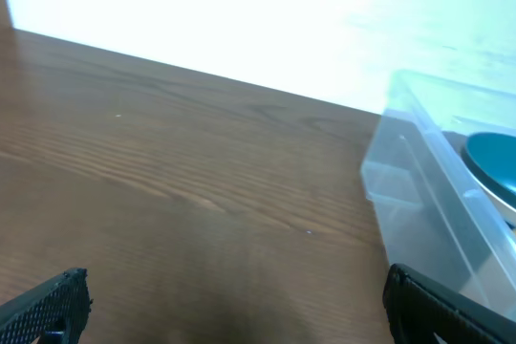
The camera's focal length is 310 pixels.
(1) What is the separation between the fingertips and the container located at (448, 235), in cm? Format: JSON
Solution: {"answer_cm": 20.0}
